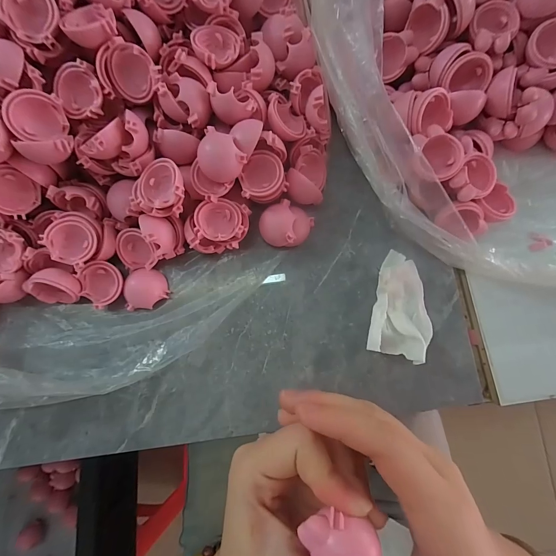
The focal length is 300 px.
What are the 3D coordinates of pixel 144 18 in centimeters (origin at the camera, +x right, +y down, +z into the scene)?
(-8.2, -15.9, 18.7)

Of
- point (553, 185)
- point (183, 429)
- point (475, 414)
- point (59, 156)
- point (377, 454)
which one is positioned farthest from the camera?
point (475, 414)

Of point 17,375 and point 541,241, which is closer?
point 17,375

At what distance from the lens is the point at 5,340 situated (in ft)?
0.69

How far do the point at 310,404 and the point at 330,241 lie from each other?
120mm

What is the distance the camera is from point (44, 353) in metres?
0.21

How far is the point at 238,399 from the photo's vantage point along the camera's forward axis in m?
0.20

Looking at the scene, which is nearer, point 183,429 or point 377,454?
point 377,454

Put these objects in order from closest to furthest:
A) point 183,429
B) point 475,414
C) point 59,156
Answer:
point 59,156
point 183,429
point 475,414

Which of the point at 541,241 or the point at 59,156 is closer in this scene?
the point at 59,156

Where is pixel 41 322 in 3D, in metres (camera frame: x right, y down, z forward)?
(-0.165, 0.031, 0.212)

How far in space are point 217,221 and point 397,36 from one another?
17.0 centimetres

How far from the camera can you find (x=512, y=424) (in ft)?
3.16

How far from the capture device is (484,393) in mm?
212

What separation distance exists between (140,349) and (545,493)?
1.29 meters

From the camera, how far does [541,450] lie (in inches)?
36.24

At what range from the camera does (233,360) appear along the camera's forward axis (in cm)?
20.9

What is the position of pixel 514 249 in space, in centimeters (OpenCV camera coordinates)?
(17.0, -2.1, 21.9)

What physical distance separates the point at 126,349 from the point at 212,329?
60 millimetres

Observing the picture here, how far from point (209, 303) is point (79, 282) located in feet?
0.29

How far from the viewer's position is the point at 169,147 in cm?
19.5

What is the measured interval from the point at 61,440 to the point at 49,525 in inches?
15.19

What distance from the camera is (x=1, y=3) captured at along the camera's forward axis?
0.544ft
